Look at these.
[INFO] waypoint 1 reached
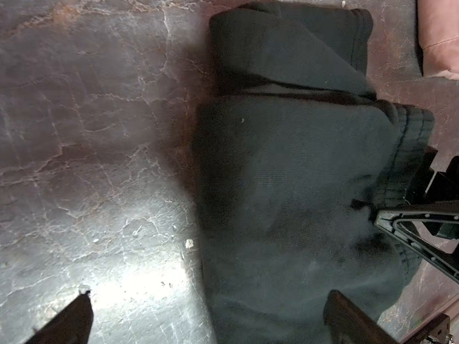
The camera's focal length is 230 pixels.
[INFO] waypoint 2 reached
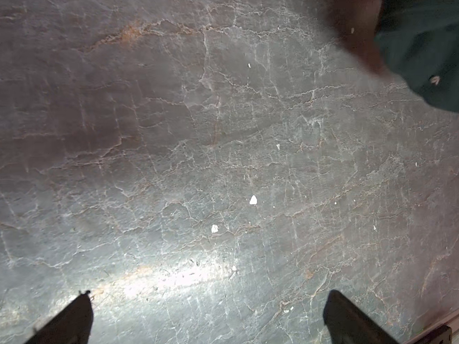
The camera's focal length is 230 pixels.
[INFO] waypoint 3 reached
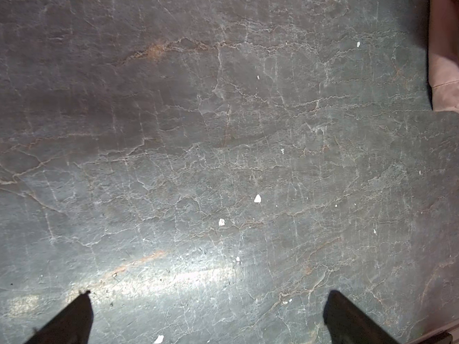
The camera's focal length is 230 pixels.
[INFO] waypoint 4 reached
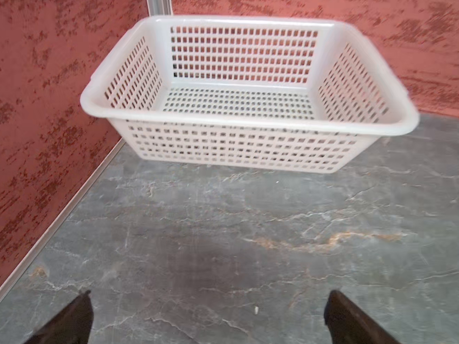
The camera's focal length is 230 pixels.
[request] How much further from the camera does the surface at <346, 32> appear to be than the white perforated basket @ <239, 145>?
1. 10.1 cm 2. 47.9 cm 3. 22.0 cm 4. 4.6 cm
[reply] 1.
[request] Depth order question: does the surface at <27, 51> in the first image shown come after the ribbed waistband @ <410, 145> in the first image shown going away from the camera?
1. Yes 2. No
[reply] 2.
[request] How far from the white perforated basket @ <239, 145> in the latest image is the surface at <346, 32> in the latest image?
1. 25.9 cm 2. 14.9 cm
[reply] 1.
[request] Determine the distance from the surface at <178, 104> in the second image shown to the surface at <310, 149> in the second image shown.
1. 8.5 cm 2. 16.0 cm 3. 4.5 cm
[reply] 2.
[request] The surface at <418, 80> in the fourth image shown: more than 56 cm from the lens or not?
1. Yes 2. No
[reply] 2.
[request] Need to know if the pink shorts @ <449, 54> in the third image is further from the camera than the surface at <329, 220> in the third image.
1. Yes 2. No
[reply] 1.
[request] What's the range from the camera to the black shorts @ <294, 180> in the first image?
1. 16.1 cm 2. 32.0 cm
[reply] 1.
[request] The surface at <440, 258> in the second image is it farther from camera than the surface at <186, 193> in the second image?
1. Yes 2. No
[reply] 1.
